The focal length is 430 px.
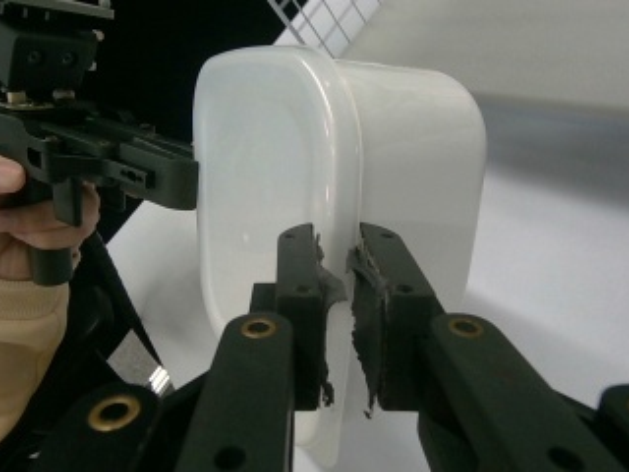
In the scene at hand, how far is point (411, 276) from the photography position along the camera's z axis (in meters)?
0.082

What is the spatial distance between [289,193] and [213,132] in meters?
0.061

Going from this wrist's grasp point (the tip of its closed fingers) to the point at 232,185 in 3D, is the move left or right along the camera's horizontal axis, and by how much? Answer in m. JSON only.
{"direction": "left", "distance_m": 0.039}

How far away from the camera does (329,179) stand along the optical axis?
4.24 inches

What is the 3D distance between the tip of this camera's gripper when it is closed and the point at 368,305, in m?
0.025

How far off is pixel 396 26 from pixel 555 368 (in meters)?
0.310

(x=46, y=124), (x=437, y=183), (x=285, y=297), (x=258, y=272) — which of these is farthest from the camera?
(x=46, y=124)

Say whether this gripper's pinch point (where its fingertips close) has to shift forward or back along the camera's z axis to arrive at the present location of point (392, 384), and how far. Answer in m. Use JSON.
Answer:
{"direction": "back", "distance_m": 0.034}

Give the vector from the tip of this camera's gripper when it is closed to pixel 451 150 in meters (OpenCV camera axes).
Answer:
(0.042, -0.036, 0.035)

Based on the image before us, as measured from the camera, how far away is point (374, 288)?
8.6cm

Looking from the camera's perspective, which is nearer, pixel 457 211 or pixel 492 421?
pixel 492 421

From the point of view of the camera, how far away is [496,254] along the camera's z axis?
0.773 feet

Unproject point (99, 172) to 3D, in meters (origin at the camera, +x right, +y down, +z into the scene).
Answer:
(-0.101, -0.030, 0.197)

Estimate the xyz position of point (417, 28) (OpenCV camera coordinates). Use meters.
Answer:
(0.086, -0.173, 0.358)

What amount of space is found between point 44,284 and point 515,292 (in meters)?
0.288

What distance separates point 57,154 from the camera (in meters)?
0.192

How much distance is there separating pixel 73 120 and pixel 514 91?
0.847 ft

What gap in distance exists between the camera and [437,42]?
0.333m

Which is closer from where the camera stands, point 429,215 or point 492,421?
point 492,421

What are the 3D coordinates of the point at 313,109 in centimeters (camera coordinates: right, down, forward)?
(0.0, -3.3, 11.0)

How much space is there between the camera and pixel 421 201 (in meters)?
0.143

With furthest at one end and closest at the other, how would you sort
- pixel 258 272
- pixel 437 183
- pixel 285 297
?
1. pixel 258 272
2. pixel 437 183
3. pixel 285 297

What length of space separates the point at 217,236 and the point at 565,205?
0.180 m

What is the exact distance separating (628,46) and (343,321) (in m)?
0.240

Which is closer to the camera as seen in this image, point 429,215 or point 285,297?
point 285,297

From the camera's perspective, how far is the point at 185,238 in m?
0.428

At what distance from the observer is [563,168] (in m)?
0.238
